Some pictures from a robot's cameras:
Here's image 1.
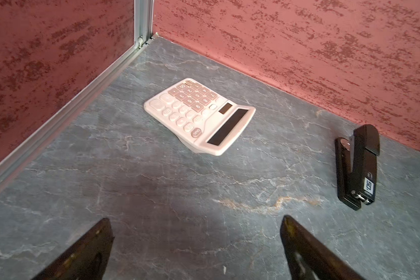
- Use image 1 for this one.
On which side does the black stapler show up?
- right
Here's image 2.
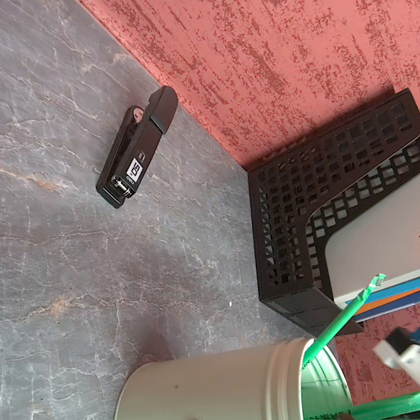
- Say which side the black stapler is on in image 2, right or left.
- left
